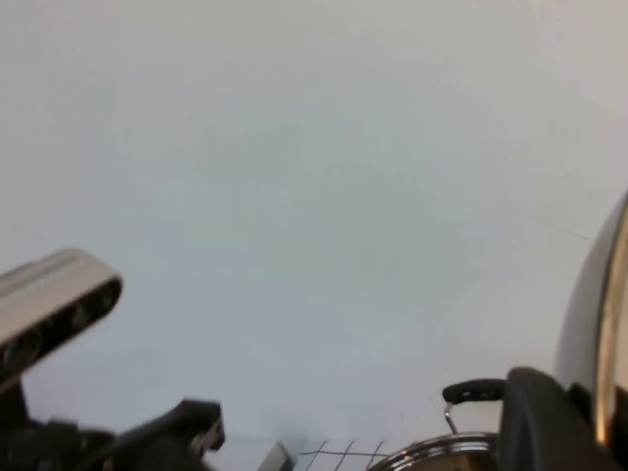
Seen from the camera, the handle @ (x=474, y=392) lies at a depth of 552 millimeters.
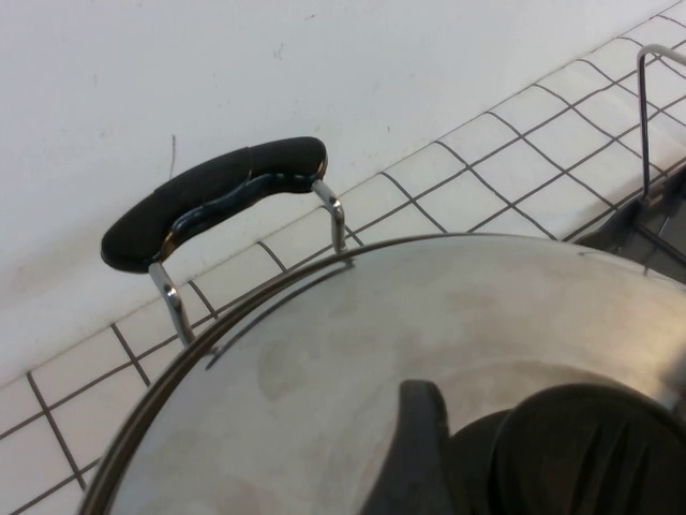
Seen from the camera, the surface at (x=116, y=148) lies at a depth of 328 millimeters.
